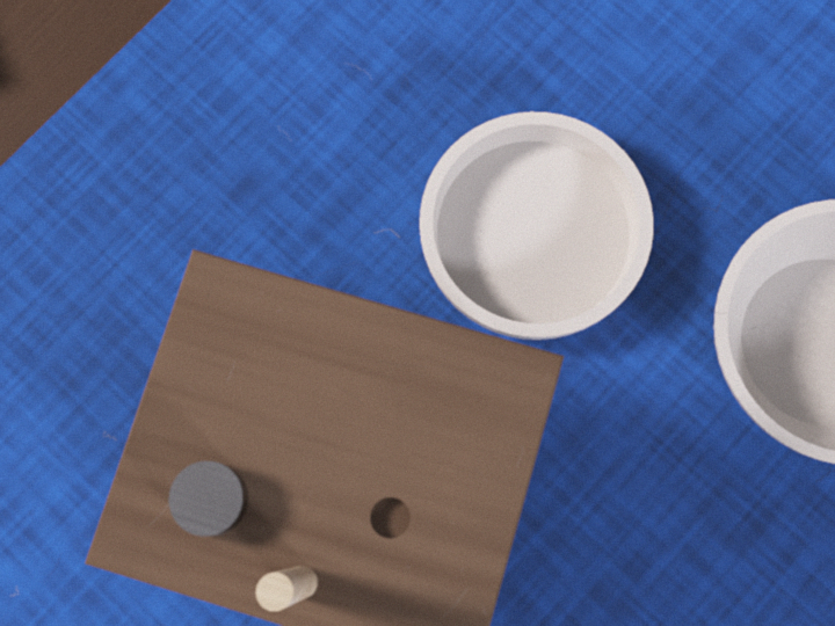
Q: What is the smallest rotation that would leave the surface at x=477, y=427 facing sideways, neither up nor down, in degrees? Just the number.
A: 90
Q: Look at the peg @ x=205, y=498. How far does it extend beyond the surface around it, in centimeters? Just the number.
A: 0.7
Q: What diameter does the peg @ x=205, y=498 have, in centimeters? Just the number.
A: 1.5
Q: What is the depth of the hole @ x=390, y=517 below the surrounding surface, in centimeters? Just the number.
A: 0.3
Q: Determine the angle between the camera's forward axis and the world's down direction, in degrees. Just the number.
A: 11
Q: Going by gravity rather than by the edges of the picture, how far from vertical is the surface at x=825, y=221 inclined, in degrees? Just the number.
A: 17
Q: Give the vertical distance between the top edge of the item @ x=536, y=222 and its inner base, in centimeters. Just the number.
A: 1.1
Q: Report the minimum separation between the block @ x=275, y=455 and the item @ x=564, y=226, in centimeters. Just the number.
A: 1.3
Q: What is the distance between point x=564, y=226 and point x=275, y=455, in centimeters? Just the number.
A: 12.6
